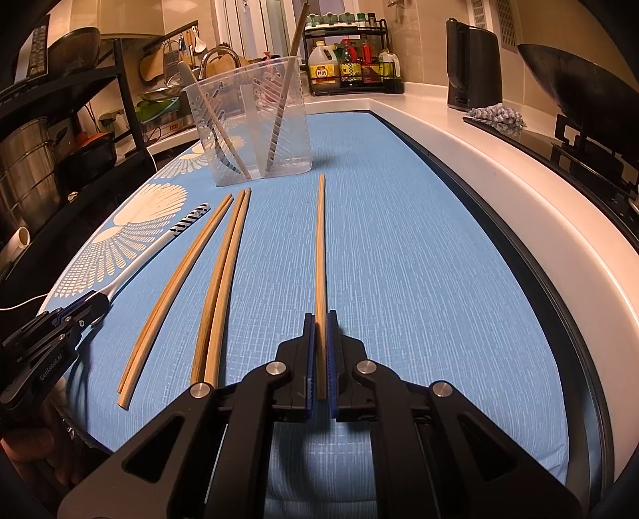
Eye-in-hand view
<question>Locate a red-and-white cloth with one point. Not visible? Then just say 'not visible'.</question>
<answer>not visible</answer>
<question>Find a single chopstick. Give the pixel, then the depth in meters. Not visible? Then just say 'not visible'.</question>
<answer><320, 255>, 0.168m</answer>
